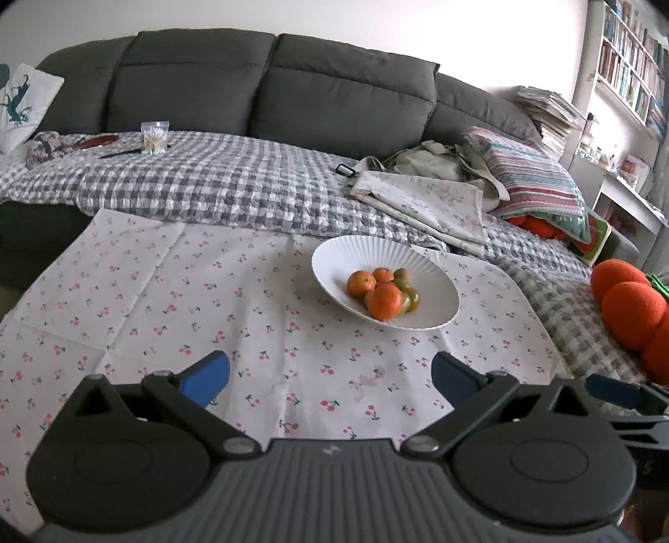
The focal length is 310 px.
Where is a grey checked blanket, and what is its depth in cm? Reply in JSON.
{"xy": [212, 178], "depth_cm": 52.8}
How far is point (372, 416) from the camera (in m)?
0.280
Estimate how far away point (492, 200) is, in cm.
68.8
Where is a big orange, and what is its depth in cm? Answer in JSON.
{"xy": [384, 302], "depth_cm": 34.6}
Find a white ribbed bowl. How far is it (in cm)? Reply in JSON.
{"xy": [342, 255], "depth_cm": 46.6}
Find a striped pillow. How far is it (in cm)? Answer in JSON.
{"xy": [542, 189], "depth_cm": 65.9}
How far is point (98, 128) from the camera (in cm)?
82.0
